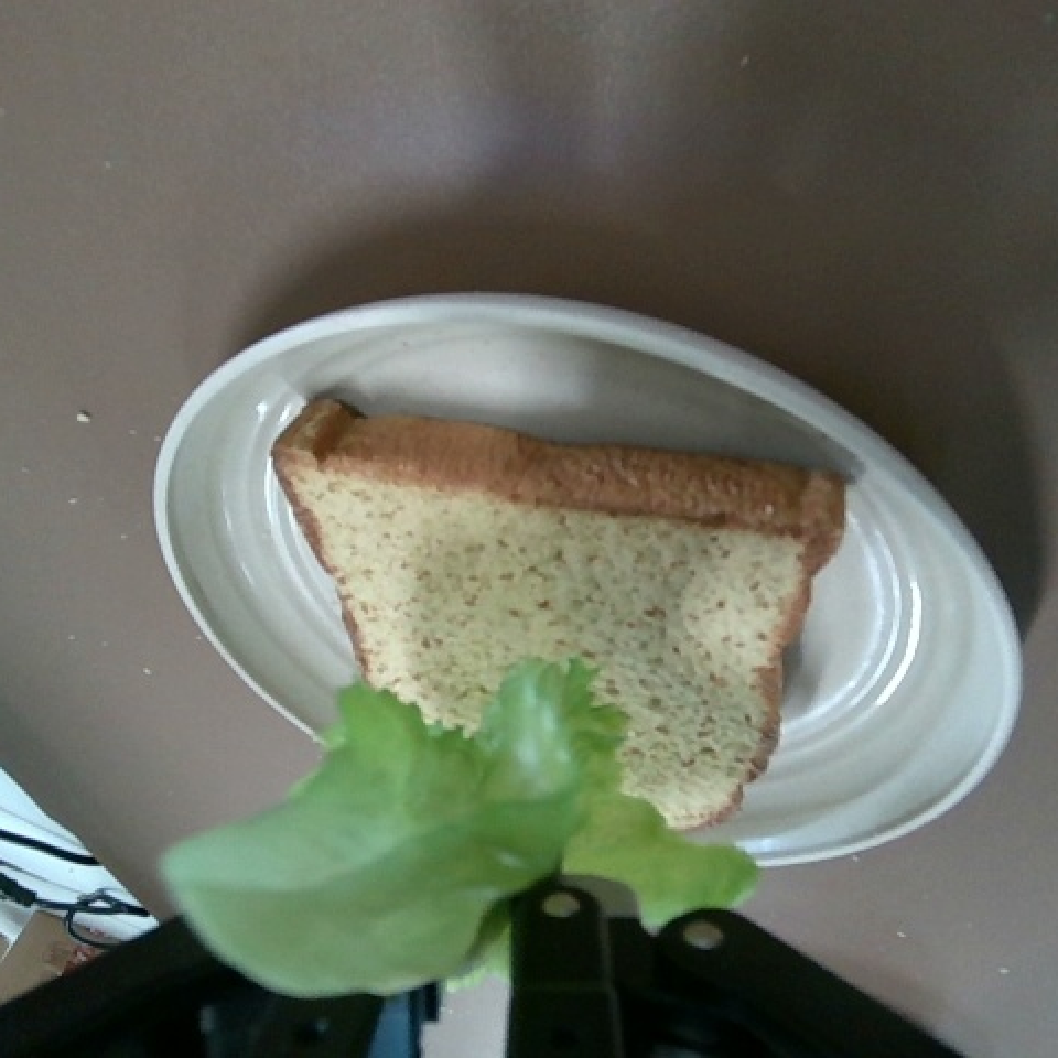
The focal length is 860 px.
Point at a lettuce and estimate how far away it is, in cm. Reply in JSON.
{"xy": [371, 882], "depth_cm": 11.9}
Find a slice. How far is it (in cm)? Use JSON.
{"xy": [483, 549], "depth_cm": 17.7}
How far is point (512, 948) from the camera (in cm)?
11.0
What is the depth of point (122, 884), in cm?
60.6
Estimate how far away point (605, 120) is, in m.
0.133
